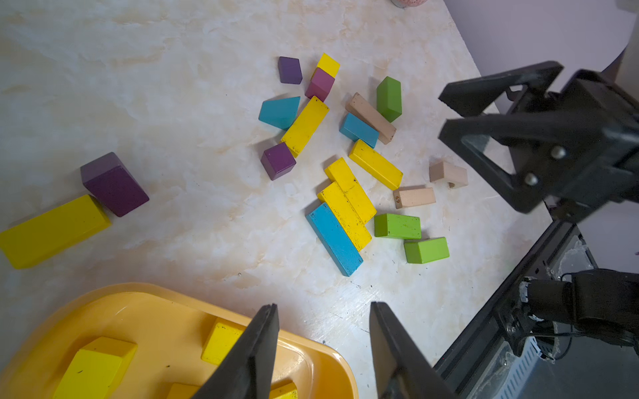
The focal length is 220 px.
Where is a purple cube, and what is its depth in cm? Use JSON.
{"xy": [278, 161], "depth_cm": 26.4}
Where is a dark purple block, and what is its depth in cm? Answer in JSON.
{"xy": [289, 68], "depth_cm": 31.9}
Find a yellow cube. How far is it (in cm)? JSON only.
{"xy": [98, 366], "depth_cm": 16.4}
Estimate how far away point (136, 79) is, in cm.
24.9
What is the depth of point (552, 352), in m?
0.416
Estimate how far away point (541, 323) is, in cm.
39.5
